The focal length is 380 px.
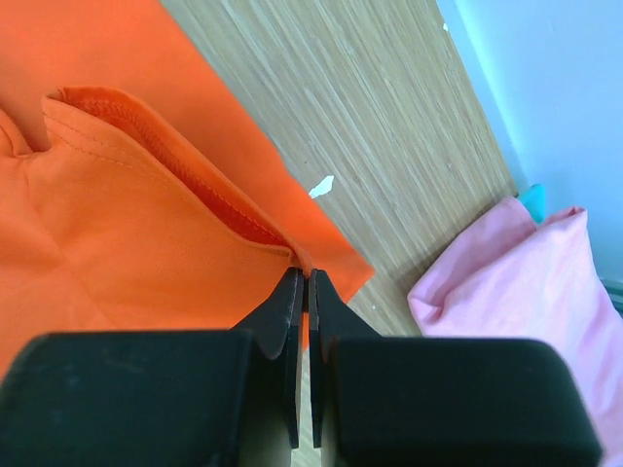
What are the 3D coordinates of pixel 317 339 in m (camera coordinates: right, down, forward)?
(0.001, 0.023, 0.083)

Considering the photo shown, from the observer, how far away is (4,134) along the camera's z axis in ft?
0.636

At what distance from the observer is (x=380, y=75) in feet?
1.014

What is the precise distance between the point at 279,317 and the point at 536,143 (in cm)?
40.7

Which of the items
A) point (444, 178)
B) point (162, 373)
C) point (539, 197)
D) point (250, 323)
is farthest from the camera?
point (539, 197)

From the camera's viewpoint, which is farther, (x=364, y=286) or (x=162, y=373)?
(x=364, y=286)

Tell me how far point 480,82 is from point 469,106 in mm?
40

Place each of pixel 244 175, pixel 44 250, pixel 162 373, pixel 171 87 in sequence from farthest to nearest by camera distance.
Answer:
pixel 244 175 → pixel 171 87 → pixel 44 250 → pixel 162 373

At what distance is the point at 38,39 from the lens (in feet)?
0.669

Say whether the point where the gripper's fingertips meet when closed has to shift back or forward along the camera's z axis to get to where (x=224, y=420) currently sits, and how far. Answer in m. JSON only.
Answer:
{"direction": "back", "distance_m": 0.117}

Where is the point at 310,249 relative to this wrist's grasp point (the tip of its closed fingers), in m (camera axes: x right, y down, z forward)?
(0.000, -0.005, 0.144)

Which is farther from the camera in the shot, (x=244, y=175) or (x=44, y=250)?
(x=244, y=175)

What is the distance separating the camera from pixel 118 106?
0.582 feet

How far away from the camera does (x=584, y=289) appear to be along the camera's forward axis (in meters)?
0.352

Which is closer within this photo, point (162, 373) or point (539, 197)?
point (162, 373)

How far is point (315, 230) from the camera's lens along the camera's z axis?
0.969 ft

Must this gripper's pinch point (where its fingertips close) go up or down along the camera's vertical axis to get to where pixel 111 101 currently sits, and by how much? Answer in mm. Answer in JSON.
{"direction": "up", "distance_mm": 80}

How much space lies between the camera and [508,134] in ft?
1.356

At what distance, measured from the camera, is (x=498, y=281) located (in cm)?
30.9

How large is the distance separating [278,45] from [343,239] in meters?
0.151

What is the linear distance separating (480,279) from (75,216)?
285 millimetres

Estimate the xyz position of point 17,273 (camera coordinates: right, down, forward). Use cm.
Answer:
(-15.7, 2.2, 20.0)

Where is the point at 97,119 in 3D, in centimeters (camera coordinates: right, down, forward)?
(-9.4, -5.0, 16.5)

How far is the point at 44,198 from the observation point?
0.619 ft

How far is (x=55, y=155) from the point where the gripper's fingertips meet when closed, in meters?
0.134

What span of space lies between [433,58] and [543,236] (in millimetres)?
182

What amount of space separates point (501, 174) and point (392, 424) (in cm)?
41.9
